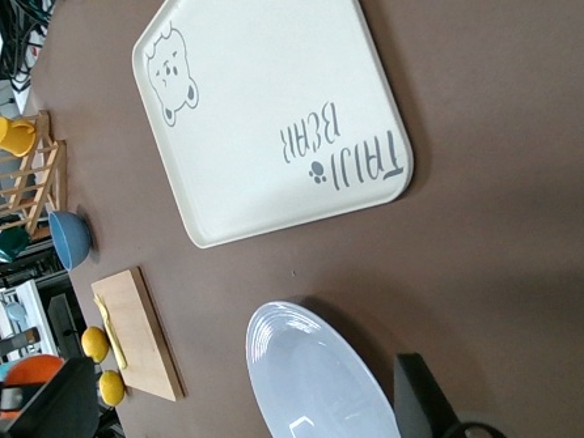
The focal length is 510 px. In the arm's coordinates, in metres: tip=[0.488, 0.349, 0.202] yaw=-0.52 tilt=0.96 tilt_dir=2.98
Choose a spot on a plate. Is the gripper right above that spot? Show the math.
Plate: at (324, 399)
Where the gripper would land: (551, 198)
Gap right in the image ~ -0.158 m
Gap up in the image ~ -0.271 m
Image right, in the arm's axes = (cos(yaw), sin(yaw)) = (cos(-0.52), sin(-0.52)) = (0.868, -0.497)
Image up, in the arm's axes = (-sin(yaw), cos(yaw)) = (0.497, 0.868)
Move = gap right * image right + gap up * image up = -0.158 * (0.868, -0.497) + (-0.271) * (0.497, 0.868) = (-0.272, -0.157) m
Target = tip + move = (0.488, 0.349) + (-0.272, -0.157) = (0.216, 0.192) m
Length of the move = sqrt((-0.272)**2 + (-0.157)**2) = 0.314 m
Lined up (within 0.02 m)? 0.314 >= 0.02, so no
